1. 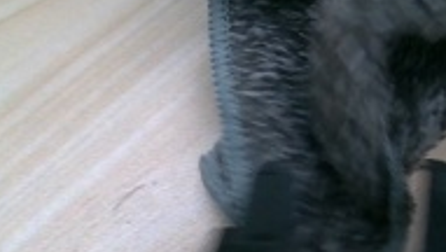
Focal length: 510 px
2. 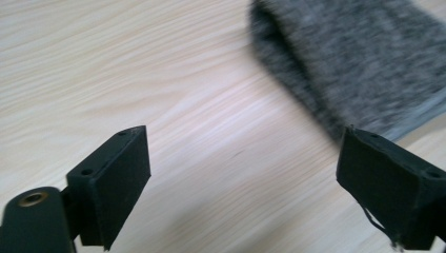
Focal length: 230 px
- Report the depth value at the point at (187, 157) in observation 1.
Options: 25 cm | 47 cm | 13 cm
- 13 cm
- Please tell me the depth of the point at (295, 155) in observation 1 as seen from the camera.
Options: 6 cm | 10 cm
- 10 cm
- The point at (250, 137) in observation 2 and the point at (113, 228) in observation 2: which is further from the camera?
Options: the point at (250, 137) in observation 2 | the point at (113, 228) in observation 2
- the point at (250, 137) in observation 2
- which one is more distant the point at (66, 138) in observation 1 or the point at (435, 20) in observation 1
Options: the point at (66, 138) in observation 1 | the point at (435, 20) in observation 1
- the point at (66, 138) in observation 1
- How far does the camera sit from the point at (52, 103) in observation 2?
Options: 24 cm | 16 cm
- 16 cm
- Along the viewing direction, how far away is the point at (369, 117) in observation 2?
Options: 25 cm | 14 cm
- 14 cm
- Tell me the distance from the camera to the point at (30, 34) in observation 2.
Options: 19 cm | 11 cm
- 19 cm
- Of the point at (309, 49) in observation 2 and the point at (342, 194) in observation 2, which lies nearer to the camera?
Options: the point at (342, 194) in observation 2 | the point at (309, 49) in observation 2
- the point at (342, 194) in observation 2
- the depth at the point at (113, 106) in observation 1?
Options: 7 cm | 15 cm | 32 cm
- 15 cm
